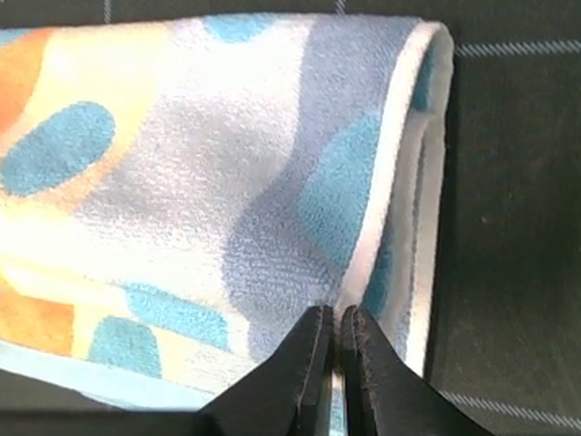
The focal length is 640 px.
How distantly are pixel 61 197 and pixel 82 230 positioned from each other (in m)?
0.02

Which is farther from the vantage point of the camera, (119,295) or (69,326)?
(69,326)

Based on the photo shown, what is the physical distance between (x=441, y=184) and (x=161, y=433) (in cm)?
16.8

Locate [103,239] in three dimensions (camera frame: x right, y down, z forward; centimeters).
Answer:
(-5.6, 0.7, 19.7)

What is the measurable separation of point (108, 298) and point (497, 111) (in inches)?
5.55

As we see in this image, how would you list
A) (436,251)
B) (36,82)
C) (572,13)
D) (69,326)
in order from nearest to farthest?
1. (572,13)
2. (436,251)
3. (36,82)
4. (69,326)

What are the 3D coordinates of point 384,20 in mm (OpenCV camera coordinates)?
(28, -59, 190)

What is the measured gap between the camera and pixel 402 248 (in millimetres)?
179

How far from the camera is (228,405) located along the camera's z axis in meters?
0.09

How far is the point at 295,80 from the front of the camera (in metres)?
0.20

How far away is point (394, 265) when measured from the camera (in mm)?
176

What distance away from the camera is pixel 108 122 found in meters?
0.23

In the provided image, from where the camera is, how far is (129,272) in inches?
7.59

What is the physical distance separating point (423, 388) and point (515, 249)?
0.10 metres

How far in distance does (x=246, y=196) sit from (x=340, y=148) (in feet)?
0.10

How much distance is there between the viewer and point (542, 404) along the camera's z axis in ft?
0.60

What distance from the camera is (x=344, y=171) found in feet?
0.58

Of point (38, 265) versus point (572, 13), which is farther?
point (38, 265)

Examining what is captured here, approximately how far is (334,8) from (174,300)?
0.11 metres

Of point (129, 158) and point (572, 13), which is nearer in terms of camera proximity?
point (572, 13)

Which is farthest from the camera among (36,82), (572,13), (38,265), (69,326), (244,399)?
(69,326)

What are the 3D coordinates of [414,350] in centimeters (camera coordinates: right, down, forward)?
(3.9, 4.2, 19.5)

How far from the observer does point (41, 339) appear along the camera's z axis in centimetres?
29.4
